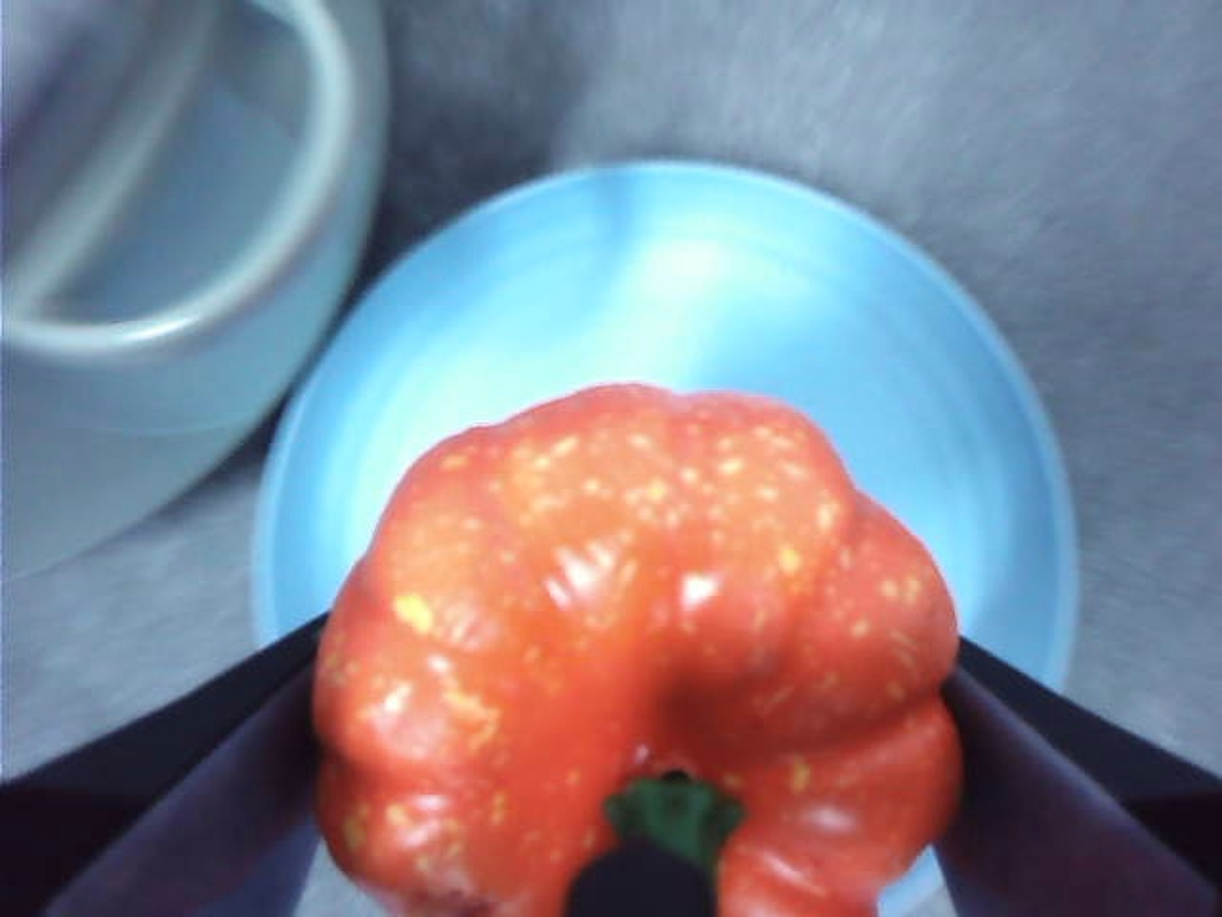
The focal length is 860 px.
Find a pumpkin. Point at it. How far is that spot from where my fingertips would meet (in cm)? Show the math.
Where the fingertips would meet: pixel (625, 622), depth ≈ 13.4 cm
Pumpkin: pixel (638, 650), depth ≈ 8.7 cm
Forward = object depth - fingertip depth = 8.7 - 13.4 = -4.7 cm
Right of the fingertips ≈ 0.1 cm
Down from the fingertips ≈ -0.6 cm
Distance = √(forward² + right² + down²) = √((-4.7)² + 0.1² + (-0.6)²) = 4.7 cm
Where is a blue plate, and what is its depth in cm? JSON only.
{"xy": [879, 325], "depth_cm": 23.5}
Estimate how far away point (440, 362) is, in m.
0.238
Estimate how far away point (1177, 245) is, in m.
0.248
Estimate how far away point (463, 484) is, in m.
0.095
